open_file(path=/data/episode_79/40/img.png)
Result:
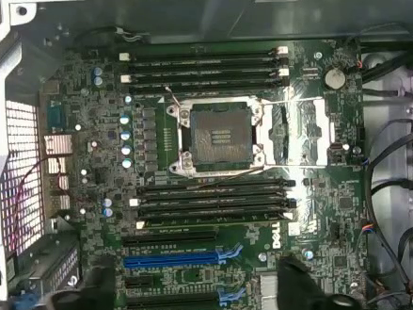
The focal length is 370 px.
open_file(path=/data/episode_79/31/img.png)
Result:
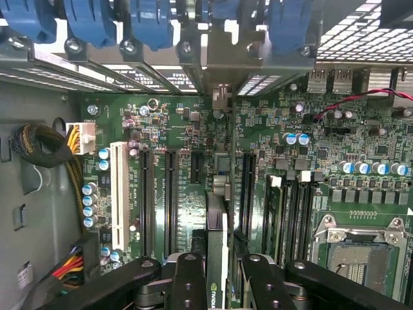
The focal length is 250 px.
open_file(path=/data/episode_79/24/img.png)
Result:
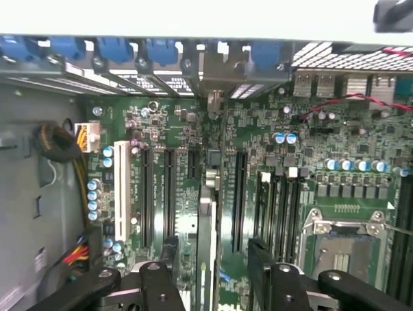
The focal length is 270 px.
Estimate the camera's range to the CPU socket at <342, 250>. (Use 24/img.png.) 0.241 m.
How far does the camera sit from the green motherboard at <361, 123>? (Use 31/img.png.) 0.195 m.
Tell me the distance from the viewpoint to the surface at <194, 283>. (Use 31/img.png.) 0.085 m.
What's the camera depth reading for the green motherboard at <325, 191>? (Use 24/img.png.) 0.231 m.
